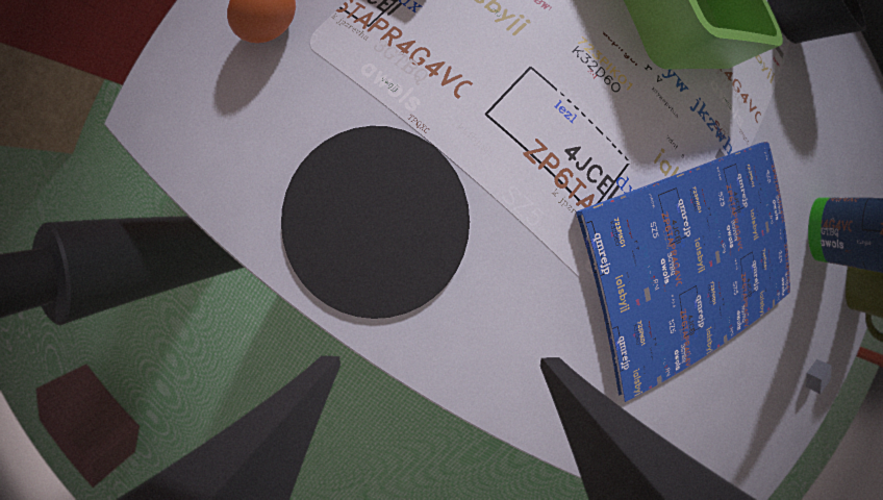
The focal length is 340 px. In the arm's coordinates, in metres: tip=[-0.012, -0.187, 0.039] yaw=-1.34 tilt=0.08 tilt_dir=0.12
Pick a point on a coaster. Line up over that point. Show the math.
Coaster: at (375, 222)
Spot straight below the gripper: (439, 312)
Gap right in the image ≈ -0.032 m
Gap up in the image ≈ 0.047 m
Image right, in the arm's axes = (cos(yaw), sin(yaw)) = (cos(-1.34), sin(-1.34)) = (0.229, -0.973)
Image up, in the arm's axes = (-sin(yaw), cos(yaw)) = (0.973, 0.229)
Move = gap right × image right + gap up × image up = -0.032 × (0.229, -0.973) + 0.047 × (0.973, 0.229) = (0.038, 0.042) m
Target = tip + move = (-0.012, -0.187) + (0.038, 0.042) = (0.026, -0.145) m
Distance to move = √(0.038² + 0.042²) = 0.057 m
Already lined up (within 0.02 m)? 0.057 ≥ 0.02, so no
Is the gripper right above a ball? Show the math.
Ball: at (259, 19)
Spot straight below the gripper: (439, 312)
Gap right in the image ≈ -0.093 m
Gap up in the image ≈ 0.152 m
Image right, in the arm's axes = (cos(yaw), sin(yaw)) = (cos(-1.34), sin(-1.34)) = (0.229, -0.973)
Image up, in the arm's axes = (-sin(yaw), cos(yaw)) = (0.973, 0.229)
Move = gap right × image right + gap up × image up = -0.093 × (0.229, -0.973) + 0.152 × (0.973, 0.229) = (0.127, 0.125) m
Target = tip + move = (-0.012, -0.187) + (0.127, 0.125) = (0.115, -0.062) m
Distance to move = √(0.127² + 0.125²) = 0.178 m
Lined up (within 0.02 m)? 0.178 ≥ 0.02, so no
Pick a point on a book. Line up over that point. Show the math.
Book: at (687, 264)
Spot straight below the gripper: (439, 312)
Gap right in the image ≈ 0.145 m
Gap up in the image ≈ 0.027 m
Image right, in the arm's axes = (cos(yaw), sin(yaw)) = (cos(-1.34), sin(-1.34)) = (0.229, -0.973)
Image up, in the arm's axes = (-sin(yaw), cos(yaw)) = (0.973, 0.229)
Move = gap right × image right + gap up × image up = 0.145 × (0.229, -0.973) + 0.027 × (0.973, 0.229) = (0.059, -0.135) m
Target = tip + move = (-0.012, -0.187) + (0.059, -0.135) = (0.047, -0.322) m
Distance to move = √(0.059² + (-0.135)²) = 0.147 m
Already lined up (within 0.02 m)? 0.147 ≥ 0.02, so no
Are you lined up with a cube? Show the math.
Cube: at (810, 373)
Spot straight below the gripper: (439, 312)
Gap right in the image ≈ 0.372 m
Gap up in the image ≈ -0.087 m
Image right, in the arm's axes = (cos(yaw), sin(yaw)) = (cos(-1.34), sin(-1.34)) = (0.229, -0.973)
Image up, in the arm's axes = (-sin(yaw), cos(yaw)) = (0.973, 0.229)
Move = gap right × image right + gap up × image up = 0.372 × (0.229, -0.973) + (-0.087) × (0.973, 0.229) = (0.001, -0.382) m
Target = tip + move = (-0.012, -0.187) + (0.001, -0.382) = (-0.011, -0.569) m
Distance to move = √(0.001² + (-0.382)²) = 0.382 m
Lined up (within 0.02 m)? 0.382 ≥ 0.02, so no
